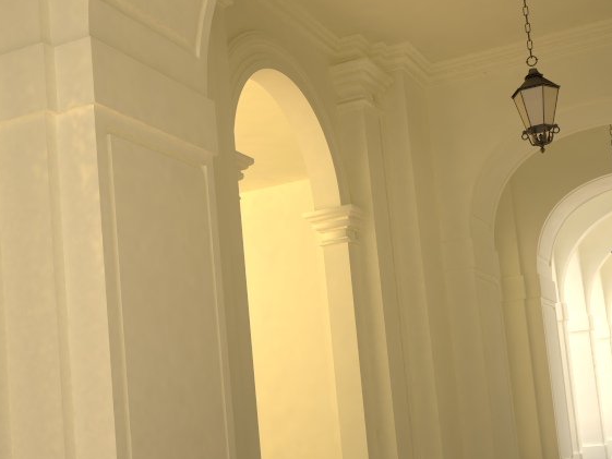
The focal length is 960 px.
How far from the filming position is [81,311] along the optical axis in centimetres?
583

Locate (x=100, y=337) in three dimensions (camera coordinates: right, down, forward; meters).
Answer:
(-1.23, 0.65, 5.74)

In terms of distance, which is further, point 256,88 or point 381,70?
point 256,88

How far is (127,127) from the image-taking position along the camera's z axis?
6.31 metres

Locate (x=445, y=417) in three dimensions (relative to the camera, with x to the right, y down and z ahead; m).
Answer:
(1.89, 2.53, 12.69)

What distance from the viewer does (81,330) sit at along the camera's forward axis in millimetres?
5809

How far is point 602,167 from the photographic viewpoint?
17.4m

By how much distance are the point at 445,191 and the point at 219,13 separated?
550cm

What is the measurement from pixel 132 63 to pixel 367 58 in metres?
6.55

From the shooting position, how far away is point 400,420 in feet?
39.6

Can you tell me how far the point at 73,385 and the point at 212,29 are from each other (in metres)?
4.52

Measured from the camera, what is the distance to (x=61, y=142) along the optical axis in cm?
609

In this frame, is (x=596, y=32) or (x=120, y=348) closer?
(x=120, y=348)

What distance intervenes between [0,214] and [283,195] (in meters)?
14.2

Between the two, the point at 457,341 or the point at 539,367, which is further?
the point at 539,367

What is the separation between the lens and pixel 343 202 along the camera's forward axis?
12259 mm

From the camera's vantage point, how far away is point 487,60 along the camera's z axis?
13.8 m

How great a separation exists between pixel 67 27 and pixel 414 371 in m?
7.78

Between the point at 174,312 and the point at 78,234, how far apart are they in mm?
872

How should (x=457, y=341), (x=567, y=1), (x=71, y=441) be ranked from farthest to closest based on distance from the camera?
(x=457, y=341) > (x=567, y=1) > (x=71, y=441)

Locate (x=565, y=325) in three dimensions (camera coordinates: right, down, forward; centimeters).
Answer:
(618, 229, 2251)

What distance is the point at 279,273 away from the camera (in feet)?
65.6

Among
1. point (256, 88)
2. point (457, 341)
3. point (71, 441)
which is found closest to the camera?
point (71, 441)
